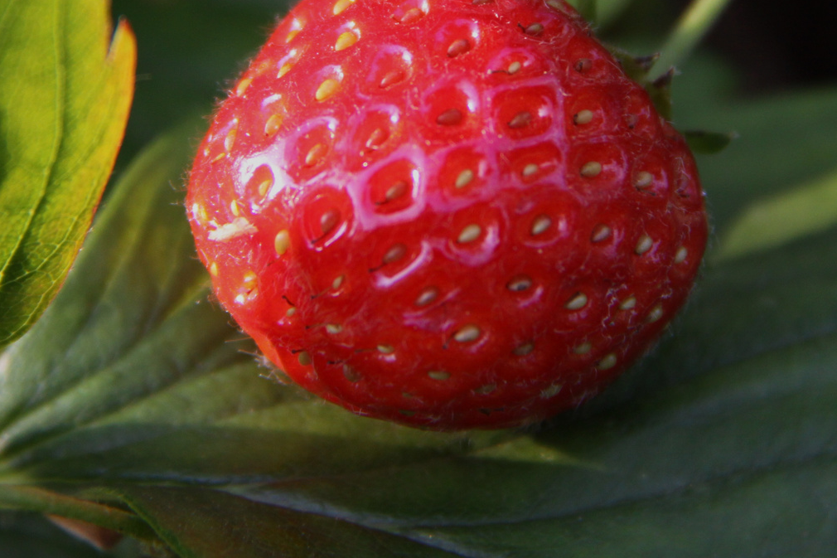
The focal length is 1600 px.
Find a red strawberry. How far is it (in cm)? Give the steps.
Position in the image: (446, 197)
Opposite edges: (220, 108), (685, 294)
Apparent span = √((685 - 220)² + (294 - 108)²) = 501 px
Physical span ≈ 2.2 cm
Distance = focal length · physical span / apparent span = 1600 · 2.2 / 501 = 7.0 cm
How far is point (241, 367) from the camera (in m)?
0.078
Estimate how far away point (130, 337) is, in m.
0.079
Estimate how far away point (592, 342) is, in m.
0.072
